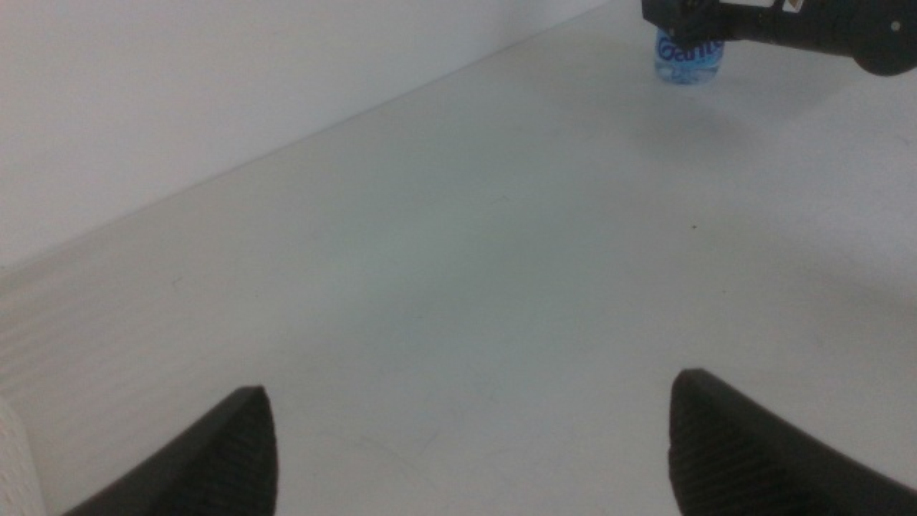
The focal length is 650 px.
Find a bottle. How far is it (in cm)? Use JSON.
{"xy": [685, 66], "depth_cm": 63.2}
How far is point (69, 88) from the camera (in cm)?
51.4
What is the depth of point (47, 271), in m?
0.581
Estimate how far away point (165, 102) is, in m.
0.560
